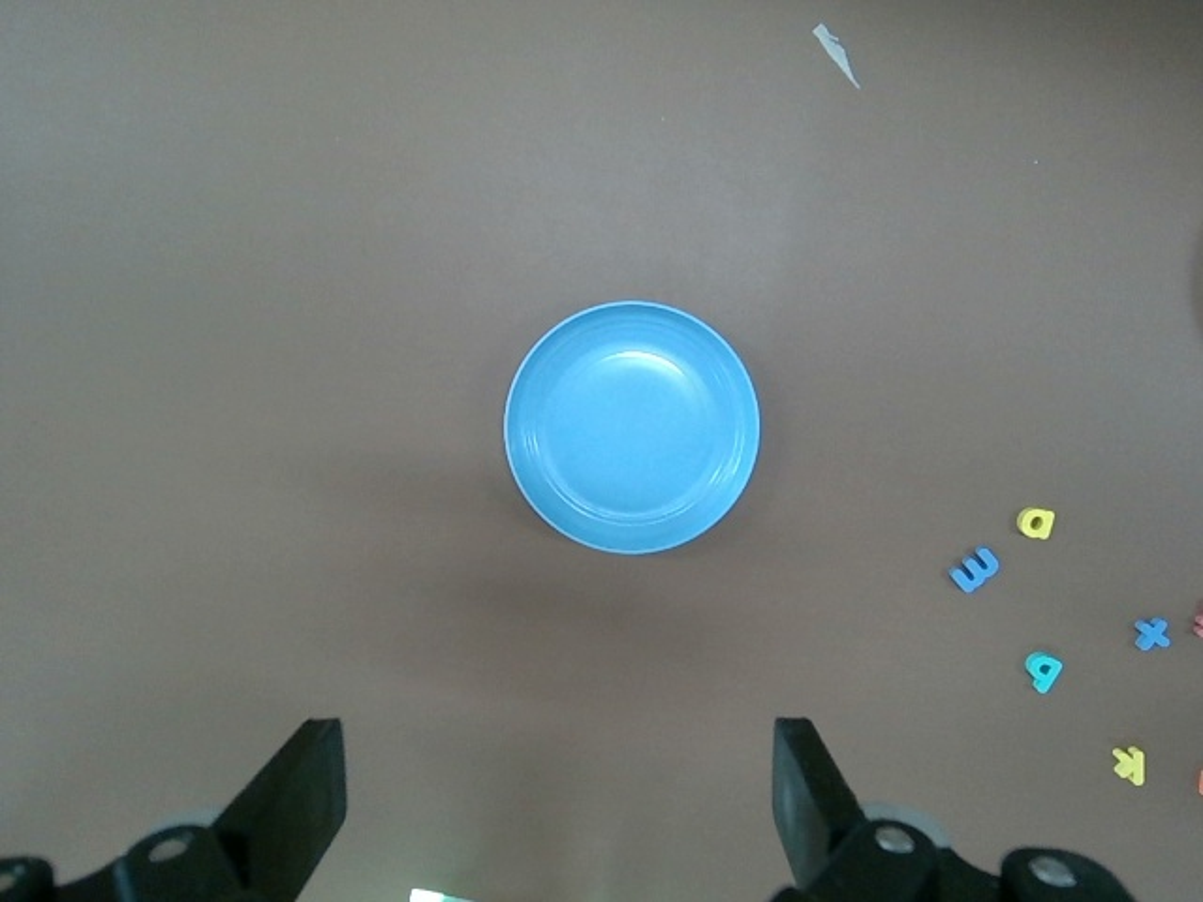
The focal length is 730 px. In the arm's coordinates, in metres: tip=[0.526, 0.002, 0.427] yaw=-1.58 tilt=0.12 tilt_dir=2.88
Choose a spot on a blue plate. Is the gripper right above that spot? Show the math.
Blue plate: pixel (632, 414)
Spot straight below the gripper: (610, 429)
Error right in the image ≈ 0.018 m
Error up in the image ≈ 0.012 m
Image right, in the arm's axes = (cos(yaw), sin(yaw)) = (cos(-1.58), sin(-1.58)) = (-0.009, -1.000)
Image up, in the arm's axes = (-sin(yaw), cos(yaw)) = (1.000, -0.009)
Move = error right × image right + error up × image up = 0.018 × (-0.009, -1.000) + 0.012 × (1.000, -0.009) = (0.012, -0.018) m
Target = tip + move = (0.526, 0.002) + (0.012, -0.018) = (0.538, -0.016) m
Distance to move = √(0.012² + (-0.018)²) = 0.022 m
Lined up (within 0.02 m)? 0.022 ≥ 0.02, so no
